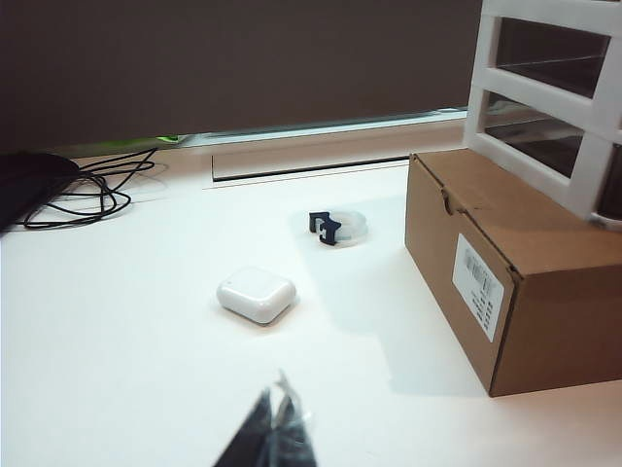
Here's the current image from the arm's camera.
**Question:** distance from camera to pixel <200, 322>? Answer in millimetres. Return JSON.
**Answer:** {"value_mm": 322}

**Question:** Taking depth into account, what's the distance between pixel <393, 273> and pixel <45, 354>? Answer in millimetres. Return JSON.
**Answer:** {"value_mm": 260}

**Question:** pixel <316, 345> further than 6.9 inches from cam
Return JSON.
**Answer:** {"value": true}

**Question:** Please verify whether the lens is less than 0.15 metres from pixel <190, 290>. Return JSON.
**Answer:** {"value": false}

